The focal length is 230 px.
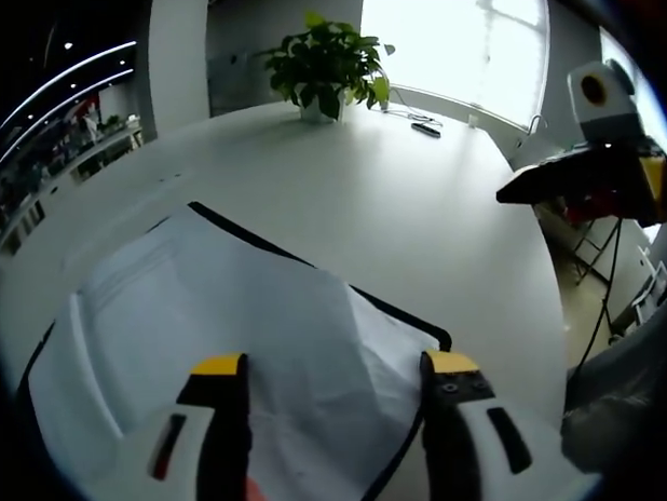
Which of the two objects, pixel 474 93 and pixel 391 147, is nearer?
pixel 391 147

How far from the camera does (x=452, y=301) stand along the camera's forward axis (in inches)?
6.56

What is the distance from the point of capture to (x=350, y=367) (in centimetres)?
11.3

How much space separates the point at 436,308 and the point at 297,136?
467 mm

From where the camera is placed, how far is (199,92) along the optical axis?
182.6 centimetres

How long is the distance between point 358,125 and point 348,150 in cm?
25.9

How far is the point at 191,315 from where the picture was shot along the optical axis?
0.133 metres

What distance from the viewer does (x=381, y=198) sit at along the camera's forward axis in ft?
0.909

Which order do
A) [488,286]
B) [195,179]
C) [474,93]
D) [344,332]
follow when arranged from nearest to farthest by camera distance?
1. [344,332]
2. [488,286]
3. [195,179]
4. [474,93]

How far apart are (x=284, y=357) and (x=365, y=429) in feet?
0.199

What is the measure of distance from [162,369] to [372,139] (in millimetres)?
550

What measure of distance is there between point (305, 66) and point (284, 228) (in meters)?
0.519

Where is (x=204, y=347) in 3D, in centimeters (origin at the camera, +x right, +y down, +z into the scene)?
(-8.1, 6.1, 11.7)

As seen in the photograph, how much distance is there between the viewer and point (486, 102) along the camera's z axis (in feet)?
4.554

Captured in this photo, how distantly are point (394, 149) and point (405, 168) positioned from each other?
112 mm

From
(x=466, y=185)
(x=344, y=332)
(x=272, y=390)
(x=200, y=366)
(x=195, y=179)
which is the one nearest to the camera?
(x=200, y=366)

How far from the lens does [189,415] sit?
0.048 metres

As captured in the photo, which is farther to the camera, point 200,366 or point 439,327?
point 439,327

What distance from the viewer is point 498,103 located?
4.346 ft

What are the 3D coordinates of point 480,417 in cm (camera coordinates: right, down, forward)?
(4.7, 5.4, 4.6)

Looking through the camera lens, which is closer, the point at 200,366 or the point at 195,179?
the point at 200,366

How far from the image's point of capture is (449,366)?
0.082m

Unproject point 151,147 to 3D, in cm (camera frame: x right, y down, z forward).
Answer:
(-61.0, -34.7, 52.1)
